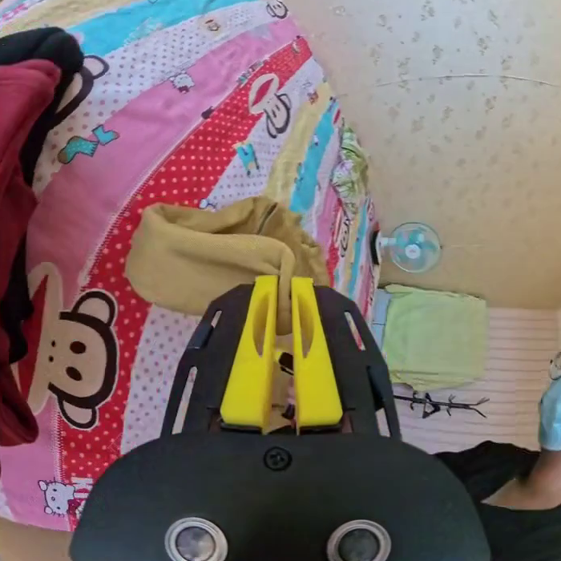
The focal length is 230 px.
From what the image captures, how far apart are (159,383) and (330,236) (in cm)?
66.3

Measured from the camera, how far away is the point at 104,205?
20.9 cm

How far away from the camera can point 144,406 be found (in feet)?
0.831

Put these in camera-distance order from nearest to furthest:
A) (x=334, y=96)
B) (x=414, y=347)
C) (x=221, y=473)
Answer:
(x=221, y=473)
(x=334, y=96)
(x=414, y=347)

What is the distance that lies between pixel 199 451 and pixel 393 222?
1.510m

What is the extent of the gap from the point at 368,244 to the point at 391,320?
1017 millimetres

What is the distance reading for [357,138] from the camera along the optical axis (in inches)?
34.95

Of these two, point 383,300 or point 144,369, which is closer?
point 144,369

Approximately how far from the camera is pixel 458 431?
1.405m

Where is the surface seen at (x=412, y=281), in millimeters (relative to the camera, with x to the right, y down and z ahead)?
(1204, 9, 1859)

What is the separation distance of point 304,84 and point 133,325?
77.9 cm

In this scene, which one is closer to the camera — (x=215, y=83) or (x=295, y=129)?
(x=215, y=83)

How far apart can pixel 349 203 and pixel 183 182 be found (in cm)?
68.2

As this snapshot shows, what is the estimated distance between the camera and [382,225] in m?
1.357

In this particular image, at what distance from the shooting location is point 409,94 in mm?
618

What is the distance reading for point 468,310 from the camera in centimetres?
161.5

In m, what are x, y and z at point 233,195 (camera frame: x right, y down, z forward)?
(-0.082, -0.148, 0.373)

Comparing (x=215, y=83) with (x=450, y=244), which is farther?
(x=450, y=244)

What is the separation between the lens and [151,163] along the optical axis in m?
0.249

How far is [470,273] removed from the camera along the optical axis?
1.432 metres

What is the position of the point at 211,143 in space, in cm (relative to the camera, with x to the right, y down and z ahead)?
(-11.6, -22.6, 32.6)

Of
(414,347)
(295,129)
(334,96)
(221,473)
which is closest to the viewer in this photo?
(221,473)

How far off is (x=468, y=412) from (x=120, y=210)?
2.622m
